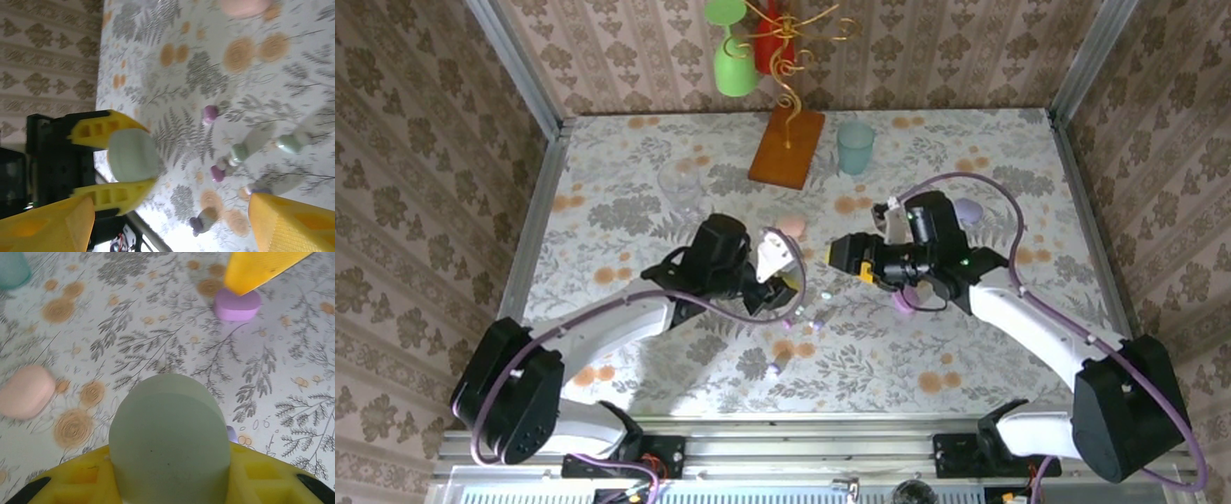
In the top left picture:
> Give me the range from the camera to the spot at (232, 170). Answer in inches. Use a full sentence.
From the lens, the spot at (232, 170) is about 9.8 inches away.
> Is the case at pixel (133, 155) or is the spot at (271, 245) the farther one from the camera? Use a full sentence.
In terms of distance to the camera, between the case at pixel (133, 155) and the spot at (271, 245) the larger belongs to the case at pixel (133, 155).
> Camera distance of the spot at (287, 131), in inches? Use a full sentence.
The spot at (287, 131) has a depth from the camera of 7.8 inches.
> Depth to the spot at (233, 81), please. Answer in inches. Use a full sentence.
From the viewpoint of this photo, the spot at (233, 81) is 9.8 inches away.
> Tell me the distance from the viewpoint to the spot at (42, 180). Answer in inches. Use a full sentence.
The spot at (42, 180) sits 6.2 inches from the camera.
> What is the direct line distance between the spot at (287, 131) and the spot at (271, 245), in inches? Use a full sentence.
The straight-line distance between the spot at (287, 131) and the spot at (271, 245) is 6.0 inches.
